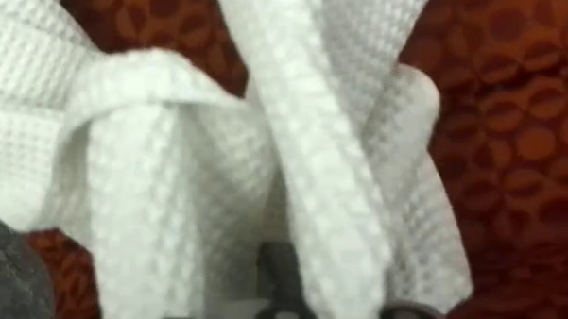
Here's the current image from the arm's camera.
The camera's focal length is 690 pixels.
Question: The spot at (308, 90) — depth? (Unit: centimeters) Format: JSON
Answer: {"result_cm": 14.9}

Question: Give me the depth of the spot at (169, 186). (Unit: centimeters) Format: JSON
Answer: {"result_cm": 15.8}

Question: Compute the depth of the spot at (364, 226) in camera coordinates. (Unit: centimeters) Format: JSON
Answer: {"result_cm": 14.0}

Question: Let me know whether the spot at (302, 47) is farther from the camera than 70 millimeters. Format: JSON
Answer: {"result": true}

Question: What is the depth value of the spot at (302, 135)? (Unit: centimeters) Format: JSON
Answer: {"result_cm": 14.7}

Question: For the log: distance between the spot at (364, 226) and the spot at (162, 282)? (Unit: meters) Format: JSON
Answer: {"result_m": 0.047}

